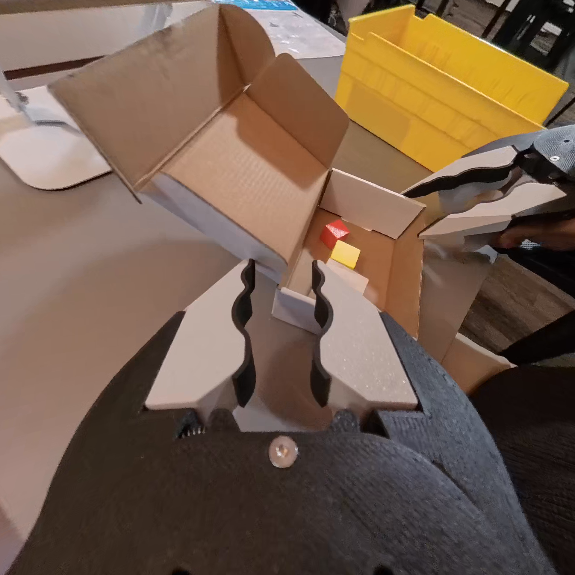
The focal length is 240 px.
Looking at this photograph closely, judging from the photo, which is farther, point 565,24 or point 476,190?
point 565,24

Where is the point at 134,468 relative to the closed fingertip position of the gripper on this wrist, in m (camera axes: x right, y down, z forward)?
(-0.032, 0.052, -0.103)

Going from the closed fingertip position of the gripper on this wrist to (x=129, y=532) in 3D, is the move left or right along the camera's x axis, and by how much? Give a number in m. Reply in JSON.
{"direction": "left", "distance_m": 0.026}

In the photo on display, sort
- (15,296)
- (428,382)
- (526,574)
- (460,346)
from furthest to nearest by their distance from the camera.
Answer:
(460,346) > (15,296) > (428,382) > (526,574)

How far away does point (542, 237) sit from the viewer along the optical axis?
23.6cm

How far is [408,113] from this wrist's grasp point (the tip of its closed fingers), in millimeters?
343

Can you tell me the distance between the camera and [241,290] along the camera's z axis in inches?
4.15

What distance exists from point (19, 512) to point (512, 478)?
0.34 metres

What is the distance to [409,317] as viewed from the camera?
19.3 centimetres

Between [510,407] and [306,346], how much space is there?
226 mm

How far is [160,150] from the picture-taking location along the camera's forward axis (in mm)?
151

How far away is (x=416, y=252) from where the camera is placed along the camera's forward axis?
226mm

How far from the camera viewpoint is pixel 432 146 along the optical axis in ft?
1.14

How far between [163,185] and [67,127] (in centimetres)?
26.3

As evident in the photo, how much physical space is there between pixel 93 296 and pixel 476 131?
460mm

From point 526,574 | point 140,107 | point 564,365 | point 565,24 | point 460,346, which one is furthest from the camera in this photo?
point 565,24

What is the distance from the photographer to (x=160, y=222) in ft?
0.80

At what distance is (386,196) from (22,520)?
1.155 ft

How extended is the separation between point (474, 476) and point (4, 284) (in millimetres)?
299

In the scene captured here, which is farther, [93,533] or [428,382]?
[428,382]

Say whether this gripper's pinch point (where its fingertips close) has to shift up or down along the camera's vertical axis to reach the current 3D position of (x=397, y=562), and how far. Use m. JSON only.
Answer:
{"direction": "down", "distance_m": 0.057}

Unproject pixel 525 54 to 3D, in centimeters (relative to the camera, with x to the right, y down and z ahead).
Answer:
(141.9, -138.5, 143.7)

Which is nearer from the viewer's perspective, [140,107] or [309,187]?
[140,107]

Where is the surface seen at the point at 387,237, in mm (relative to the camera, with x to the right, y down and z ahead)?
(118, -59, 285)

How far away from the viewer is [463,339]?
14.31 inches

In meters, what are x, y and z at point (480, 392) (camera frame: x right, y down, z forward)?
(0.223, 0.121, 0.279)

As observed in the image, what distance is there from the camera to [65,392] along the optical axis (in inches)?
6.52
